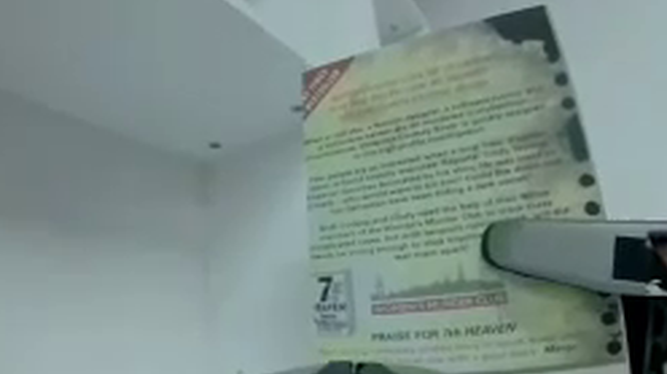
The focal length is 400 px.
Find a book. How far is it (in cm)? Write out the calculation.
Pixel: (445, 195)
Edge pixels: (308, 238), (598, 180)
Size in the image = √((598 - 308)² + (238 - 180)²) = 296 px
True size ≈ 17.0 cm
Distance from the camera = focal length · true size / size in the image = 400 · 17.0 / 296 = 23.0 cm
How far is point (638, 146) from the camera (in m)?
0.809
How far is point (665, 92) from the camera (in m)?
0.800
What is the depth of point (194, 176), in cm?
49.8
